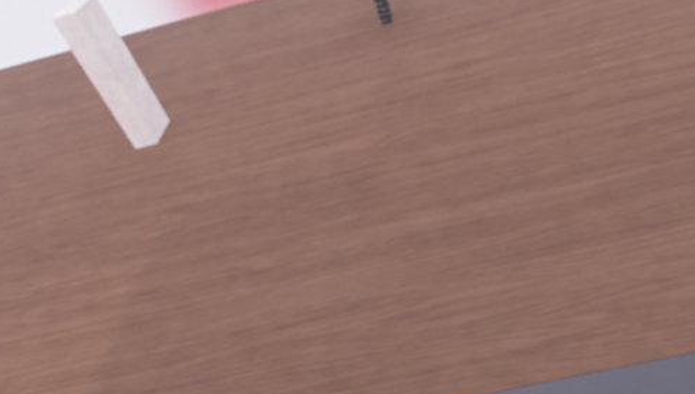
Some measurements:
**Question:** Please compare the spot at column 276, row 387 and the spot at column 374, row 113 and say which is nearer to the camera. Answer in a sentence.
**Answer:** Depth-wise, of the spot at column 276, row 387 and the spot at column 374, row 113, the nearer is the spot at column 276, row 387.

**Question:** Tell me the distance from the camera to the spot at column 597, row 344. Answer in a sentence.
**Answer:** The distance between the camera and the spot at column 597, row 344 comes out to 4.3 ft.

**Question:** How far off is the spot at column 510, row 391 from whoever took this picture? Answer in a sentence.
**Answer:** The scene depth at the spot at column 510, row 391 is 1.5 ft.

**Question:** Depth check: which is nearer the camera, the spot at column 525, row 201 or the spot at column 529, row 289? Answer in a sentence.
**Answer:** Between the spot at column 529, row 289 and the spot at column 525, row 201, the nearer to the camera turns out to be the spot at column 529, row 289.

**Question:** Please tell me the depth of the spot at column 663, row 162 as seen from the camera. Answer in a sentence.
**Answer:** From where the picture was taken, the spot at column 663, row 162 is about 5.6 ft away.

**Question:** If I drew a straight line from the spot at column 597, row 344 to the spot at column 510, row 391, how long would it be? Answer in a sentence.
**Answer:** The direct distance between the spot at column 597, row 344 and the spot at column 510, row 391 works out to 3.2 ft.

